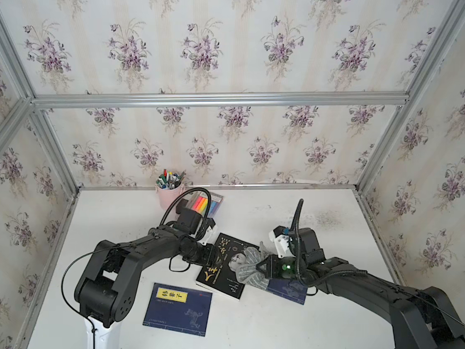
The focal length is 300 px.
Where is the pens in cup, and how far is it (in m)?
(168, 180), 1.123 m
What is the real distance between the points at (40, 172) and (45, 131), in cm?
14.3
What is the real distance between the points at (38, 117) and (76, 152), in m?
0.19
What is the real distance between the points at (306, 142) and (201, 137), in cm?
39.5
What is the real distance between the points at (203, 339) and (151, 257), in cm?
36.0
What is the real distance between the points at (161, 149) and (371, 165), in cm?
81.8
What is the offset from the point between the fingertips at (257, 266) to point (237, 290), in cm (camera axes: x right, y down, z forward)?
-5.8, 7.6, 2.4
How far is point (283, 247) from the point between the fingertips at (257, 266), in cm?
11.1
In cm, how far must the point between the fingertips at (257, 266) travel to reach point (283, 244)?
11.5
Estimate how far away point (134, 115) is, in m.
1.05
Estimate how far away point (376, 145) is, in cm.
113.3
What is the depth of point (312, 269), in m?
0.68
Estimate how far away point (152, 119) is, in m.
1.06
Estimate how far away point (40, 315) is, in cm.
90.3
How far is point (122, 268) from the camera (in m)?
0.54
